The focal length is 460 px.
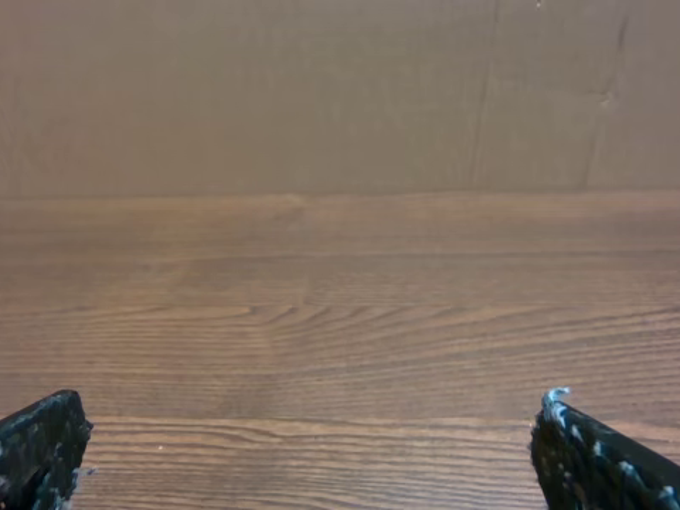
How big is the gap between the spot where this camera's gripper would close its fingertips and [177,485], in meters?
0.212

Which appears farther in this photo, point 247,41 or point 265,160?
point 265,160

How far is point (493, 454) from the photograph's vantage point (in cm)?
27.9

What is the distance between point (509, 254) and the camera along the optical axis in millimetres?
478

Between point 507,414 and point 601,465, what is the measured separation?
0.246 metres

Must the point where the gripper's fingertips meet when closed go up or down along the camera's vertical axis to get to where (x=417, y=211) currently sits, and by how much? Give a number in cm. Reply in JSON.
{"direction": "up", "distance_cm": 8.7}

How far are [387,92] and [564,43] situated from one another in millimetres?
207

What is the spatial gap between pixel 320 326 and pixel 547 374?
173 mm

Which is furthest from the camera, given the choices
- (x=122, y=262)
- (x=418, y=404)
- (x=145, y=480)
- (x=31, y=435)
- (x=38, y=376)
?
(x=122, y=262)

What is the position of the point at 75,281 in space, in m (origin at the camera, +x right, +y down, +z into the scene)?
(-0.265, 0.026, 0.447)

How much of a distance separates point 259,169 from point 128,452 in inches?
16.22

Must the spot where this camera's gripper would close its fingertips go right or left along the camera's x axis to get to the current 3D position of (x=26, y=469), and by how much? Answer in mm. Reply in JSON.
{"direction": "left", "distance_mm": 47}

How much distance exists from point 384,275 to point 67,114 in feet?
1.535

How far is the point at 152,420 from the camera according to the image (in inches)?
11.81

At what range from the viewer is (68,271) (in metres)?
0.463

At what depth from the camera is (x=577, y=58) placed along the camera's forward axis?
0.547m

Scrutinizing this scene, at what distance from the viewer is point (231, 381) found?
330 millimetres

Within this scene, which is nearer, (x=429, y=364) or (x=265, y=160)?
(x=429, y=364)

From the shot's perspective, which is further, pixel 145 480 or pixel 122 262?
pixel 122 262

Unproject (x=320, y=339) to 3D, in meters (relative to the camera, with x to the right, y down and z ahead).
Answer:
(-0.016, 0.068, 0.370)

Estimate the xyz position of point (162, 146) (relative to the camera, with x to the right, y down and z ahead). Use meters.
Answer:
(-0.237, -0.144, 0.600)

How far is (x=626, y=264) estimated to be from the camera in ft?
1.505

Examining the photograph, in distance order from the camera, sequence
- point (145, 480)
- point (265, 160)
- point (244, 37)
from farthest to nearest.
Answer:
point (265, 160)
point (244, 37)
point (145, 480)

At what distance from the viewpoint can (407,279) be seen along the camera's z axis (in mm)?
442

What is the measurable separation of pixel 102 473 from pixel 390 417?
0.180m

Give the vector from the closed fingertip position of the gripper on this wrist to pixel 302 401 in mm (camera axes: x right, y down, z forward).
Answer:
(-20, 67, 219)

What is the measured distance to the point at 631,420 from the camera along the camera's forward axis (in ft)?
0.982
